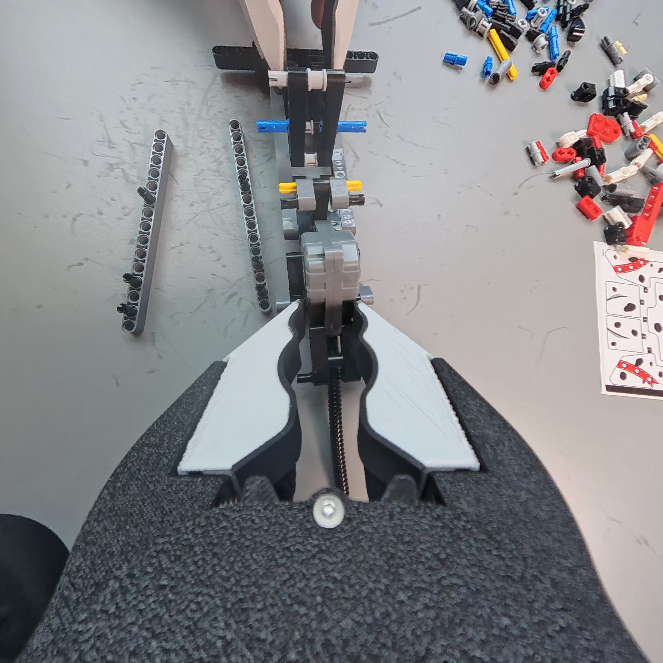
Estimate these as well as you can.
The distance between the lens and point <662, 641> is 0.17 m.
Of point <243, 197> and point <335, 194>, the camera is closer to point <335, 194>.
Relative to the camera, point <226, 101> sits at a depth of 0.18 m.
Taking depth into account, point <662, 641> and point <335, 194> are 0.32 m apart.
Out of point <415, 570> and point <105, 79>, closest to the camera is point <415, 570>.
